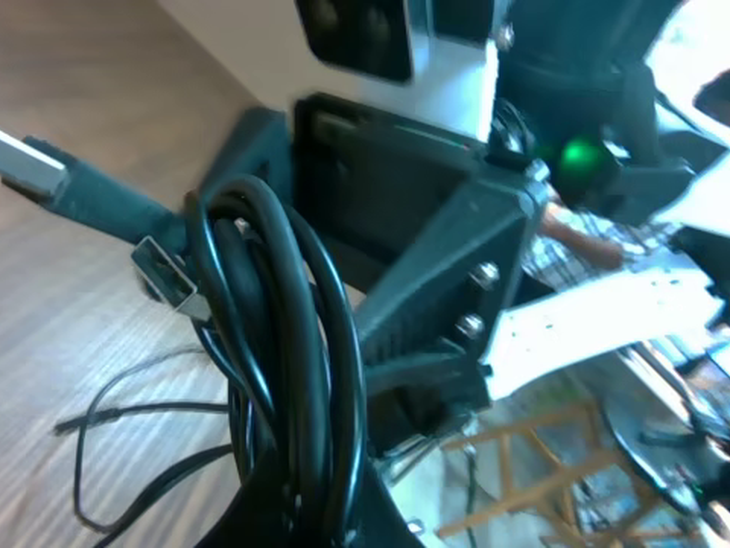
Camera distance of the point at (116,472)?
I'd say 32.1 centimeters.
How distant is the point at (501,293) from the point at (116,472)?
About 29.9 centimeters, straight-line.
From the camera, how far is the point at (280,355)?
8.0 centimeters, roughly.
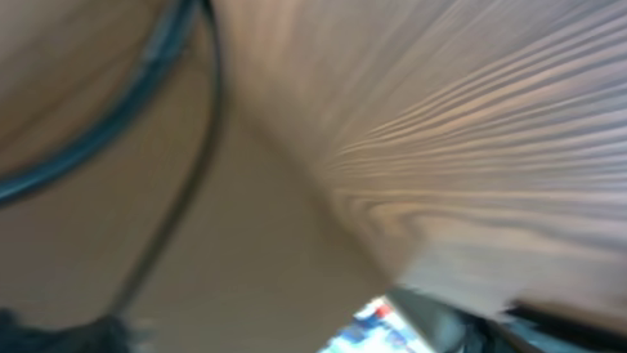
Camera distance of the point at (540,300)?
I'd say 38.9 centimeters.
How distant is the point at (310,137) from the point at (473,267)?
About 26.3 centimeters, straight-line.
From the camera, how far is the point at (278,327)?
76.8 centimeters, roughly.
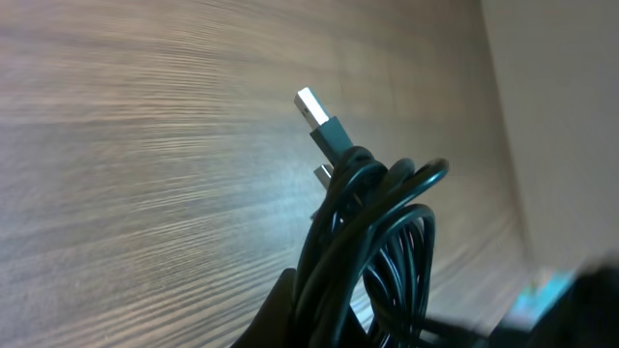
Camera distance of the point at (465,85)?
I'd say 62.8 centimeters.
How distant is the point at (315,52) from the point at (465,85)?
About 41.1 centimeters, straight-line.
From the camera, how far is the point at (336,80)?
37.4 centimeters, roughly.
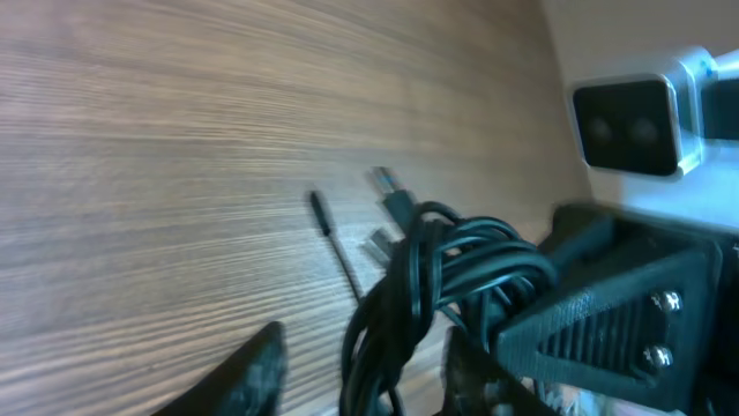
Camera distance of the point at (634,295)?
I'd say 12.4 centimeters.
How distant is the point at (304,83) from the point at (606,86)?
About 28.4 centimeters, straight-line.
From the camera, how far is the point at (185,225)?
27.2 centimeters, roughly.
